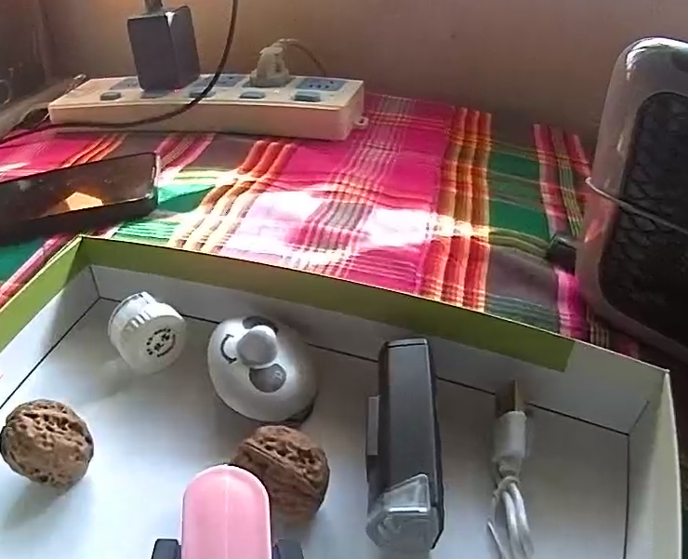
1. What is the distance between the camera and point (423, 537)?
about 5.9 inches
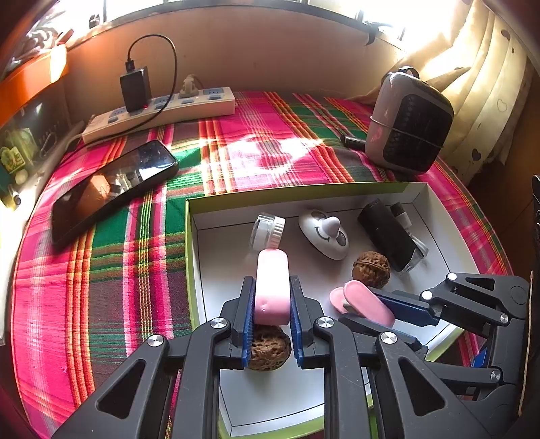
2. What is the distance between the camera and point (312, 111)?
about 12.7 inches
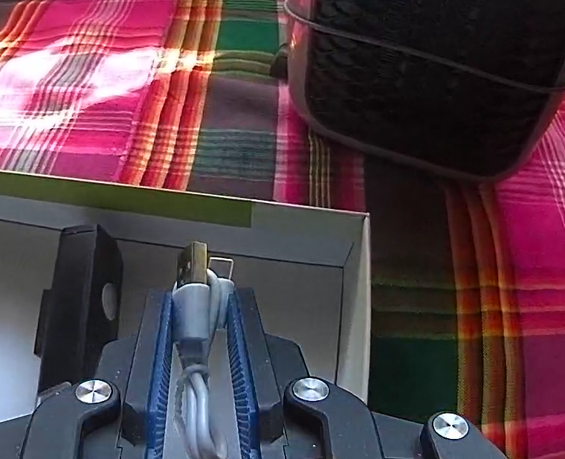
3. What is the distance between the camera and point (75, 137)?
about 7.9 inches
